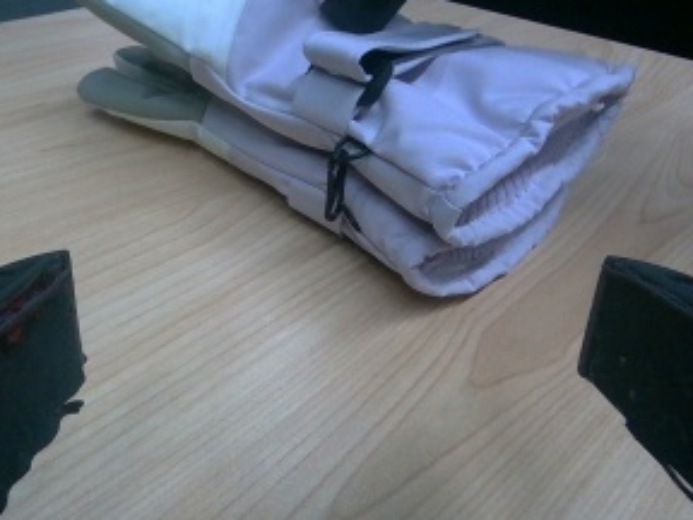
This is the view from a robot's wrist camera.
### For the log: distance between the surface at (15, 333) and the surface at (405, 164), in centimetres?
My estimate is 12.1 cm.

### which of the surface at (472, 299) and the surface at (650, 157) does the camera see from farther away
Probably the surface at (650, 157).

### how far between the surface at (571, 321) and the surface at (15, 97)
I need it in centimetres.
That's roughly 32.0 cm.

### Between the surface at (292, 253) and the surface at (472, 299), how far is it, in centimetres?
Straight line: 6.8 cm.

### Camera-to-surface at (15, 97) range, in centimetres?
The surface at (15, 97) sits about 29.5 cm away.

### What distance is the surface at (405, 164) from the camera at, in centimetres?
The camera is 16.0 cm from the surface at (405, 164).

